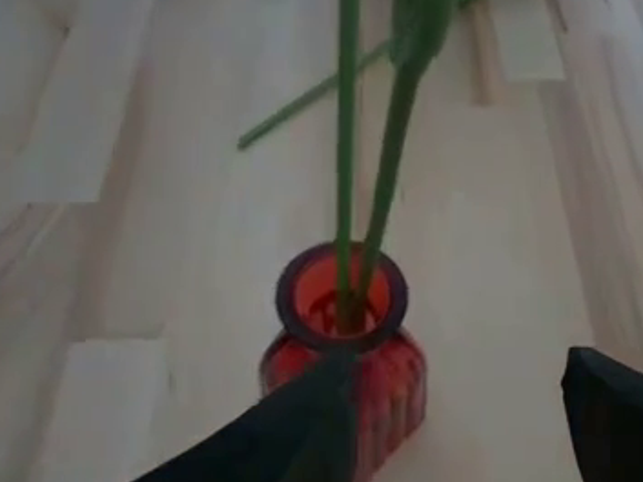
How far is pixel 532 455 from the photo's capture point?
0.241 meters

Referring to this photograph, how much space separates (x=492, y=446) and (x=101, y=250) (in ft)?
0.687

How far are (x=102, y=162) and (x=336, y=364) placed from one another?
280 mm

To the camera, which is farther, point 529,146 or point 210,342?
point 529,146

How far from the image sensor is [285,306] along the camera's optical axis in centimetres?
17.2

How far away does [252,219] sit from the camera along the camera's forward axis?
12.49 inches

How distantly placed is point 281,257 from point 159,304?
0.200 ft

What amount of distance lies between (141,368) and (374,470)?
11.3cm

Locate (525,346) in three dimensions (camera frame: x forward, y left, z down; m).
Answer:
(0.270, -0.097, 0.050)

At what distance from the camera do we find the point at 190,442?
0.254 meters

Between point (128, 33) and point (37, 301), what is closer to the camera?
point (37, 301)

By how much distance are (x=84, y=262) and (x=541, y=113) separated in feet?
0.888

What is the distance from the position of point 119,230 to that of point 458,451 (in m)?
0.198

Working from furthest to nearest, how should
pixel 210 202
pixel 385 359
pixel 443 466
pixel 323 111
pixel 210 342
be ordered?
pixel 323 111 → pixel 210 202 → pixel 210 342 → pixel 443 466 → pixel 385 359

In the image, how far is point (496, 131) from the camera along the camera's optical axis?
1.143 feet

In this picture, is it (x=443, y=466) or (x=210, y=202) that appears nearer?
(x=443, y=466)

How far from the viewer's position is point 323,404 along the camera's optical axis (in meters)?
0.080

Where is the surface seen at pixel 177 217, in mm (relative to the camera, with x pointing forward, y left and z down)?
(319, 72, -12)

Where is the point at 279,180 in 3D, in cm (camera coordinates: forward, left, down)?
(33.2, 2.1, -3.2)

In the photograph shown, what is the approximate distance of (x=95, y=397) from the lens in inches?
10.51

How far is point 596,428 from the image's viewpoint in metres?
0.084

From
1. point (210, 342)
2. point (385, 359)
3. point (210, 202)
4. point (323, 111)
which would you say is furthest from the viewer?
point (323, 111)

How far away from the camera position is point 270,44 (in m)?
0.395
